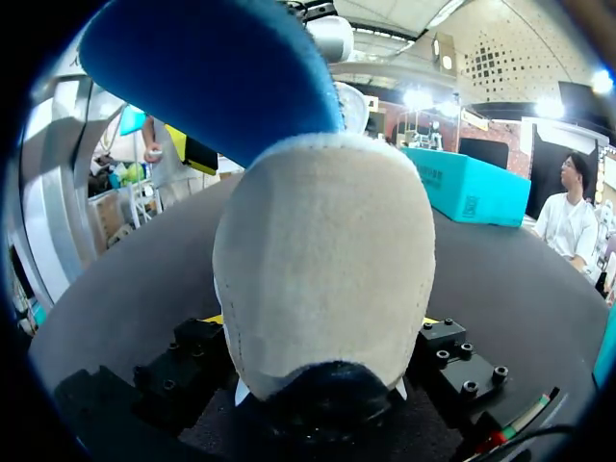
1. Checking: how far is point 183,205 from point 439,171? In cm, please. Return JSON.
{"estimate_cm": 61.6}
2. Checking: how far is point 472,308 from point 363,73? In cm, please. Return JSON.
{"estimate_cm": 720.4}
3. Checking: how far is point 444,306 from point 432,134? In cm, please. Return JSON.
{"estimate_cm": 461.9}
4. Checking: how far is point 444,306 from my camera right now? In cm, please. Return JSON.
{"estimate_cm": 15.3}
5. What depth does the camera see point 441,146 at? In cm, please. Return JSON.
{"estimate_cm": 347.4}
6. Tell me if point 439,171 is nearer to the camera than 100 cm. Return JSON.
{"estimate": true}
